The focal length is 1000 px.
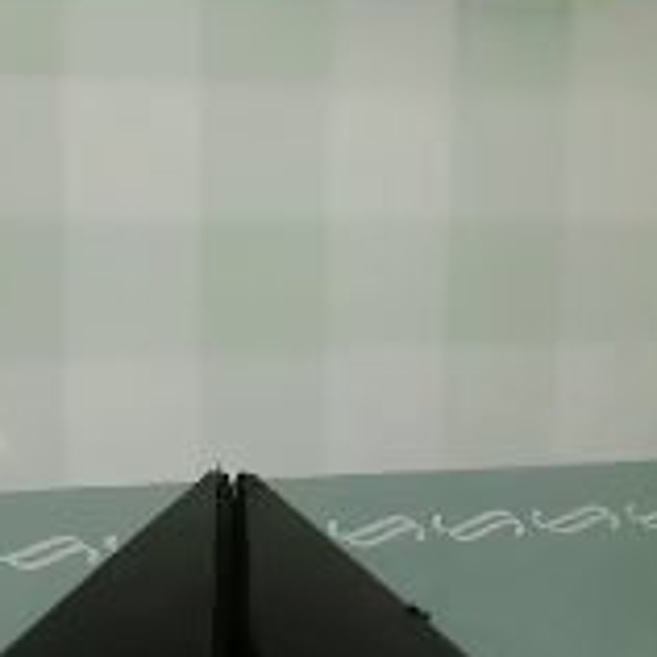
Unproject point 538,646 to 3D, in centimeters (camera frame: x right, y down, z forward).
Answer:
(7.1, 10.7, 34.0)

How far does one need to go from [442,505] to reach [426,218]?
92 millimetres

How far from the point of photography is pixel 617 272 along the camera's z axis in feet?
1.104

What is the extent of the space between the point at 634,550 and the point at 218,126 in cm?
19.9

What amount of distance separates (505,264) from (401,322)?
0.039m

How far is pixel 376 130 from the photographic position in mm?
308

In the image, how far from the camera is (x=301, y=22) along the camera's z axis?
0.299 m

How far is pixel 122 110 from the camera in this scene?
28.5 centimetres

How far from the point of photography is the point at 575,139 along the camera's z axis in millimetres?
328

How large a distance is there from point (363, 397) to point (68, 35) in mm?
138

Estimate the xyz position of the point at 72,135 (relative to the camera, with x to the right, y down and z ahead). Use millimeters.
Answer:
(-73, -55, 282)

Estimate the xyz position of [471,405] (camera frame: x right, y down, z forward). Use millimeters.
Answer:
(46, 25, 325)

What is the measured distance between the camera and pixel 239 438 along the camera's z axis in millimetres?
303

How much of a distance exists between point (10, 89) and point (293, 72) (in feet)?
0.270

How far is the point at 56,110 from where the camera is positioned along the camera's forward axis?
28.0 cm

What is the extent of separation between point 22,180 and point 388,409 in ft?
0.429

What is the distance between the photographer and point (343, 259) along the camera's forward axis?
0.309 metres

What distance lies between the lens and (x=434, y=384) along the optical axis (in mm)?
321
